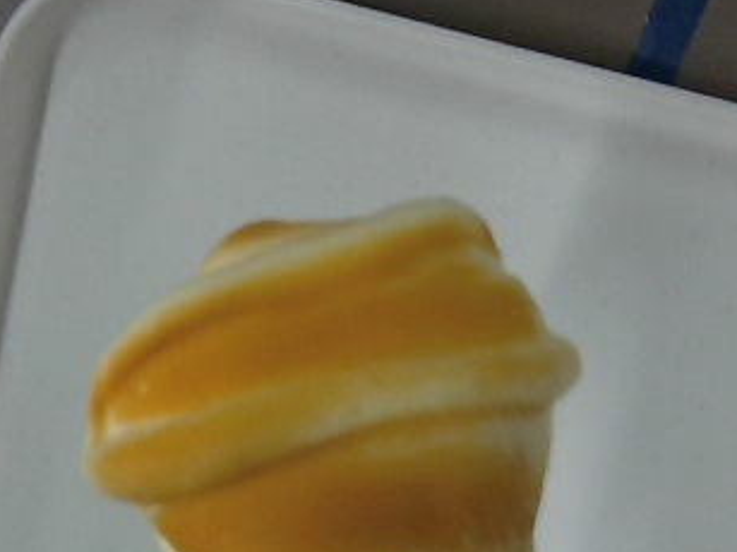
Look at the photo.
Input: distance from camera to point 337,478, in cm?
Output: Along the camera's viewing axis, point 337,478 is 12.4 cm out.
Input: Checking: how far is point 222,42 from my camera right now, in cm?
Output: Point 222,42 has a depth from the camera of 23.8 cm.
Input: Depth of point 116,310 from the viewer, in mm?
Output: Point 116,310 is at a depth of 254 mm.
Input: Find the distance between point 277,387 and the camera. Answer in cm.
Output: From the viewpoint of this photo, point 277,387 is 12.5 cm away.
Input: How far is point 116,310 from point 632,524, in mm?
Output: The Euclidean distance from point 116,310 to point 632,524 measures 127 mm.
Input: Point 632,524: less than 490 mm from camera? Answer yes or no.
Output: yes
